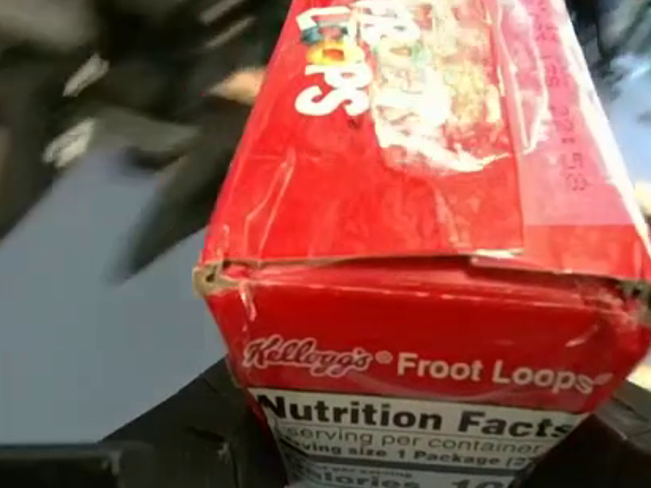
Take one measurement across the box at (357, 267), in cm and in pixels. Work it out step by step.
Physical size ≈ 5.0 cm
Endpoints: (215, 320), (623, 169)
Size in pixels = √((623 - 215)² + (320 - 169)²) = 435 px
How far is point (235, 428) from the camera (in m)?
0.063
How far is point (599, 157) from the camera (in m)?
0.061
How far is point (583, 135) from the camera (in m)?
0.063
